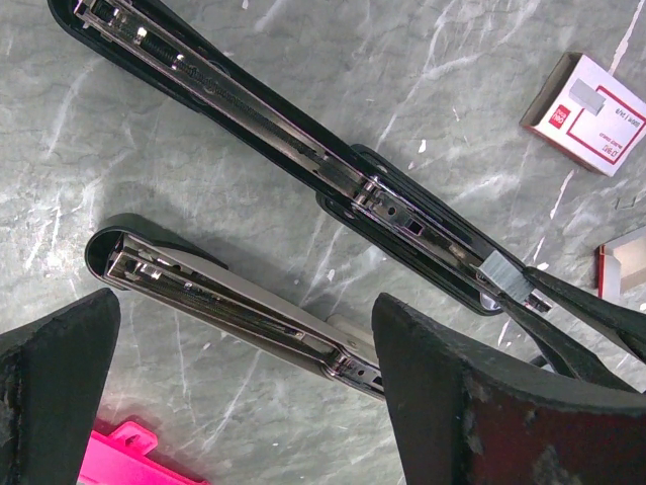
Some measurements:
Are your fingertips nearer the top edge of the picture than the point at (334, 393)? Yes.
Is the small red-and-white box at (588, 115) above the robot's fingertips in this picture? Yes.
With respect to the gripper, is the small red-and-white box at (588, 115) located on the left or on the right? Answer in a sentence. To reach the small red-and-white box, the hand has to go right.
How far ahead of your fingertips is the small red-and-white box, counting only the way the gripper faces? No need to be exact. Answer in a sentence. The approach-axis offset between the TCP and the small red-and-white box is 11cm.
